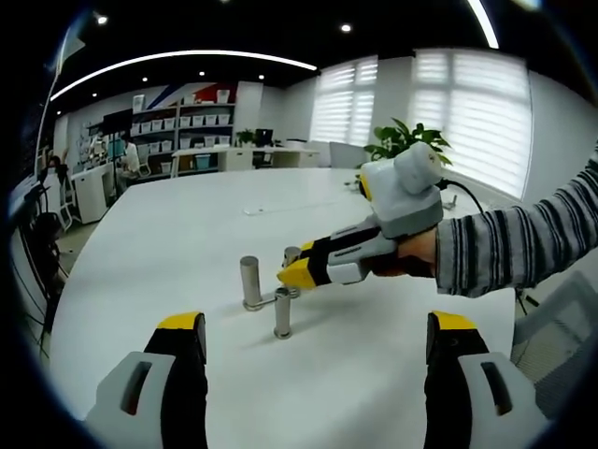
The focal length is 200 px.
1. Estimate how far from the lens the thin cotter pin at (266, 300) is. Round it. Say it as you would aloud.
Twenty-two centimetres
2. does the point at (256, 305) sit further than 33 centimetres away from the lens
(yes/no)
No
3. What's nearer the camera in this picture, the point at (148, 274) or the point at (297, 151)?
The point at (148, 274)
4. depth of the point at (263, 293)
Round it. Say it as you would aloud.
Twenty-four centimetres
5. Of the point at (366, 92) and the point at (455, 161), which has the smaller depth?
The point at (455, 161)
6. Given 300 centimetres, is the point at (481, 191) nearer the camera than that? (yes/no)
Yes
